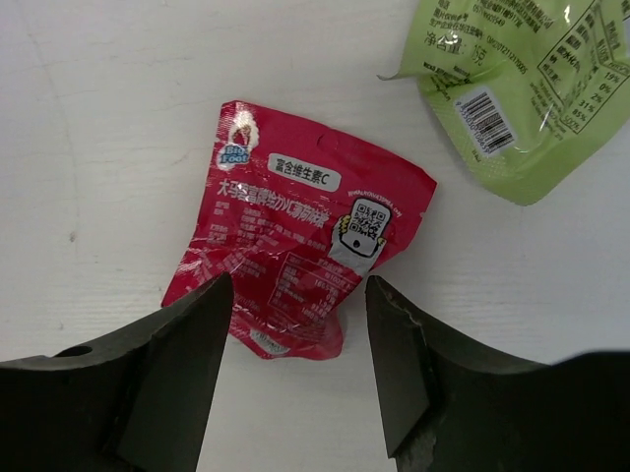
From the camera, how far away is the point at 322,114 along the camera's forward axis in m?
0.147

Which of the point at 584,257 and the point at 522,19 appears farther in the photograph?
the point at 584,257

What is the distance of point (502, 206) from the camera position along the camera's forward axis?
0.472 feet

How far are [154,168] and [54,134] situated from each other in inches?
1.98

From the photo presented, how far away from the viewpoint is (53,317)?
198 millimetres

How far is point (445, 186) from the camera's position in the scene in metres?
0.146

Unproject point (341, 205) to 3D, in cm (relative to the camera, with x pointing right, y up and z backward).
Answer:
(0.9, 1.3, -13.9)

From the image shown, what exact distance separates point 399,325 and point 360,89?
0.091 m

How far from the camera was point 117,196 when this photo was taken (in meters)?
0.173

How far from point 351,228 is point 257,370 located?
89 mm

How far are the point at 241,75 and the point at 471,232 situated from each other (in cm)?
10.8

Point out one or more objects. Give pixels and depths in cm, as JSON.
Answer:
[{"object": "light green packet", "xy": [512, 88], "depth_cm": 12.3}, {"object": "pink packet", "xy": [295, 231], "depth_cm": 14.3}]

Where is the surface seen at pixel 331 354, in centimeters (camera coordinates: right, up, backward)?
(0.7, -4.7, -16.2)

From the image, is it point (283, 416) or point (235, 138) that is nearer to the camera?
point (235, 138)

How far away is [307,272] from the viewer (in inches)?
5.68

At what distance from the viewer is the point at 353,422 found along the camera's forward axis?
180mm

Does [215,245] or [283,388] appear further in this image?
[283,388]

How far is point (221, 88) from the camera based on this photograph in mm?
152
